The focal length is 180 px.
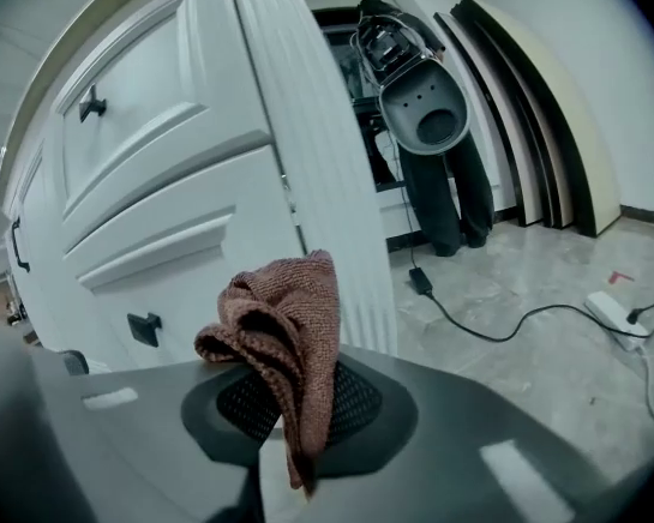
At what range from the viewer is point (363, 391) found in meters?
0.065

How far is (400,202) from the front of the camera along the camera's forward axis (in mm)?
1086

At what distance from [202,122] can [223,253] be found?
0.084 m

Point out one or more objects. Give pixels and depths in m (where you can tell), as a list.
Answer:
- cloth (282, 336)
- fluted corner post (312, 145): 0.089 m
- grey appliance (426, 108)

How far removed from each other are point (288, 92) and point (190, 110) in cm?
6.4

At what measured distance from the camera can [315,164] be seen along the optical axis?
92mm

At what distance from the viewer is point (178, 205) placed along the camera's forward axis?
8.9cm

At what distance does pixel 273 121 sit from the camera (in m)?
0.083

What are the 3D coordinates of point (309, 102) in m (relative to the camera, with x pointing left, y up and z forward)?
(0.008, 0.090, 0.081)

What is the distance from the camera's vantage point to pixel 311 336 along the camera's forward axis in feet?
0.257

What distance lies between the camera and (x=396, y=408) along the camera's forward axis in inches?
1.86

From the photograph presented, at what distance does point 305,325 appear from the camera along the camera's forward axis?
0.256ft

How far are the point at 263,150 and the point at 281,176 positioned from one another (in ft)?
0.061

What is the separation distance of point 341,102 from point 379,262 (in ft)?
0.324

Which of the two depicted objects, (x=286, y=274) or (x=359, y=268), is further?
(x=359, y=268)

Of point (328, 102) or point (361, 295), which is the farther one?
point (361, 295)

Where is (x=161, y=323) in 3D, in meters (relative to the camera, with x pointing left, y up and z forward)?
(0.143, -0.056, 0.117)
